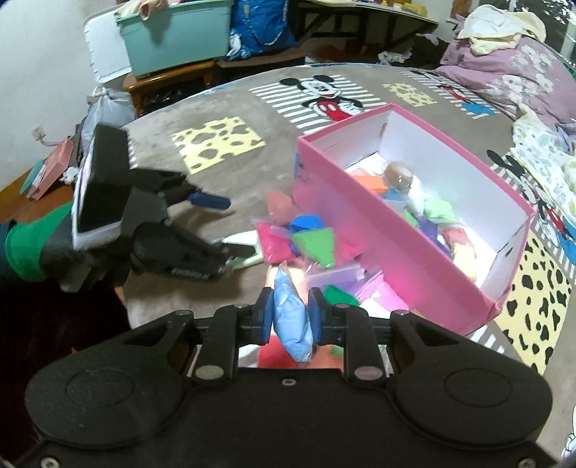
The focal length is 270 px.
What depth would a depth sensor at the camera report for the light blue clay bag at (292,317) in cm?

Maybe 11.9 centimetres.

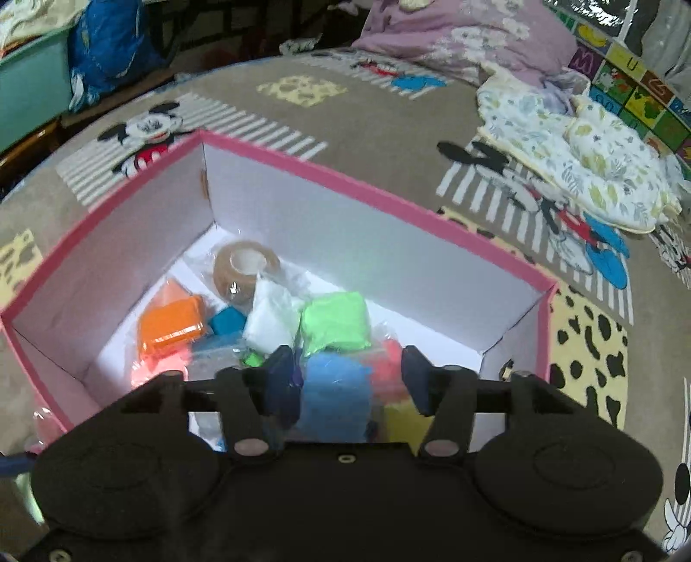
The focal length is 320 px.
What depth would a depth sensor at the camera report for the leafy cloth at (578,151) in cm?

Maybe 51.7 centimetres.

